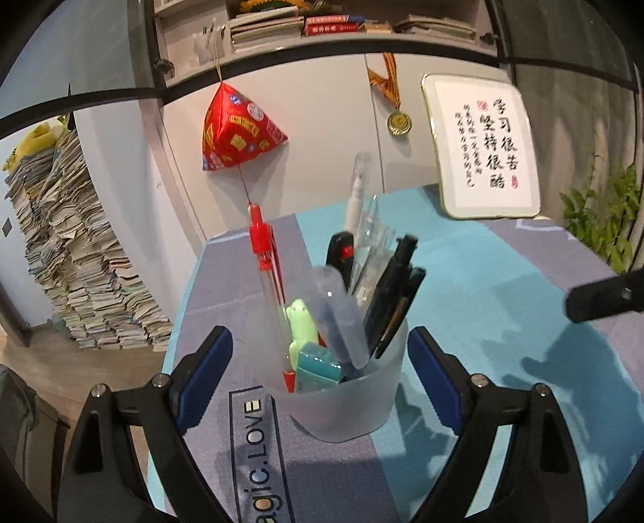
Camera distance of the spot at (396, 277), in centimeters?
8.7

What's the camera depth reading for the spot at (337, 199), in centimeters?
64.4

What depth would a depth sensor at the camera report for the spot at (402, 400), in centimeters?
14.9

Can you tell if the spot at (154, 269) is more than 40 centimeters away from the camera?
Yep.

